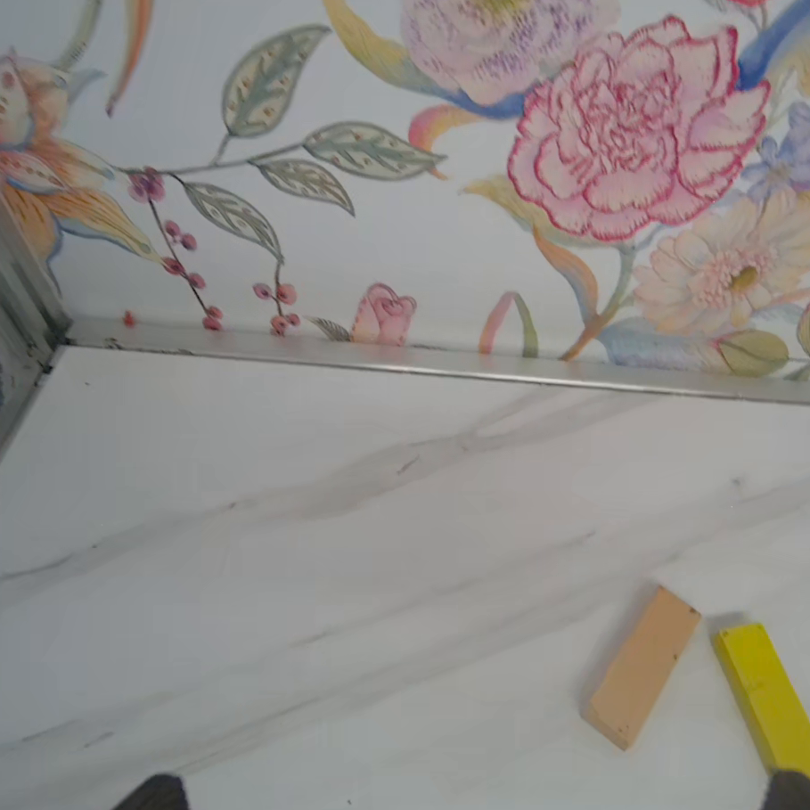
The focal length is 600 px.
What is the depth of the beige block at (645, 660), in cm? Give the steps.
True size ≈ 8.9 cm
Endpoints: (605, 734), (680, 599)
Size in pixels = √((680 - 605)² + (734 - 599)²) = 154 px
Depth = focal length · true size / size in pixels = 600 · 8.9 / 154 = 34.7 cm
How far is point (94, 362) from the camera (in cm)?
44.4
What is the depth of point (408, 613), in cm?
35.7
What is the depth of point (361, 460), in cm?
41.5
